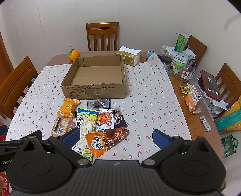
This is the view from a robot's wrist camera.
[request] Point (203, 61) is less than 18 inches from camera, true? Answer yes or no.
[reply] no
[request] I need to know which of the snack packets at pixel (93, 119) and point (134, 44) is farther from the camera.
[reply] Looks like point (134, 44).
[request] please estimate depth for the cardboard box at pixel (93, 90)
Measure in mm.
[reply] That's 414 millimeters.
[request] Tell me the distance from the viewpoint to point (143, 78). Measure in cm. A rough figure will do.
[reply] That's 55 centimeters.
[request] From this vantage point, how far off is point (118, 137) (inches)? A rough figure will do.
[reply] Its depth is about 13 inches.
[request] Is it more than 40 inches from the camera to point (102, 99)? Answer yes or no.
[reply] no
